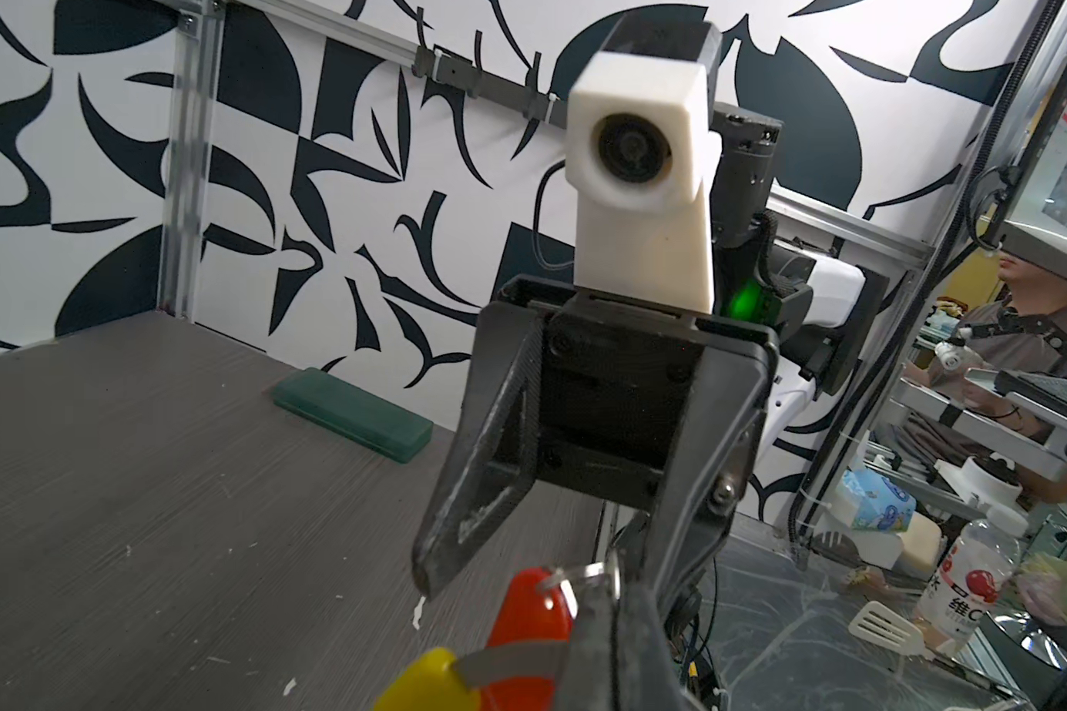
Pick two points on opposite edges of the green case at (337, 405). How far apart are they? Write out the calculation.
True span ~ 20.4 cm
Endpoints: (282, 380), (423, 445)
Span in pixels = sqrt((423 - 282)**2 + (445 - 380)**2) = 155 px
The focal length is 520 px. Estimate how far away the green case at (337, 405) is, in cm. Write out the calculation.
Distance = focal length * true span / span in pixels = 520 * 20.4 / 155 = 68.4 cm
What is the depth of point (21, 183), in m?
0.579
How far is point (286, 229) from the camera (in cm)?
77.6
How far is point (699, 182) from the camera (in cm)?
13.3
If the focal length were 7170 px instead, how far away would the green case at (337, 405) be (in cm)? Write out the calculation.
Distance = focal length * true span / span in pixels = 7170 * 20.4 / 155 = 943.7 cm
